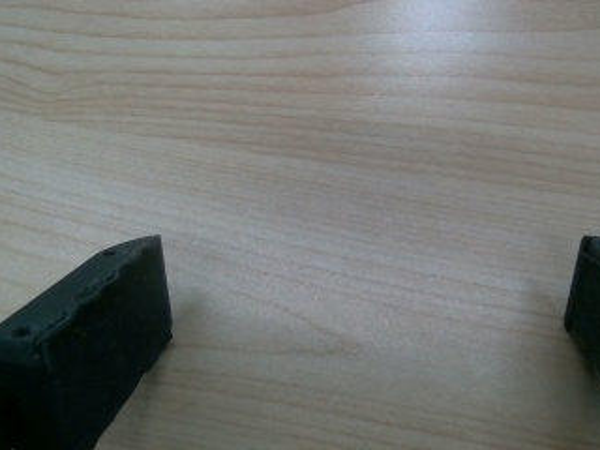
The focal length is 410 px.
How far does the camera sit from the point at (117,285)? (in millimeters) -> 71 millimeters.
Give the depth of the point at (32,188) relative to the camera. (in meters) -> I'd say 0.119 meters.
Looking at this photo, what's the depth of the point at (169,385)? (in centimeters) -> I'd say 9.3 centimeters.
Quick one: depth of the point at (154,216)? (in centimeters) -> It's roughly 11.3 centimeters from the lens.
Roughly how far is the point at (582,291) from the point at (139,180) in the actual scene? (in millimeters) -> That's roughly 112 millimeters.
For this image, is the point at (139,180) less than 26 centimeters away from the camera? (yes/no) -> yes
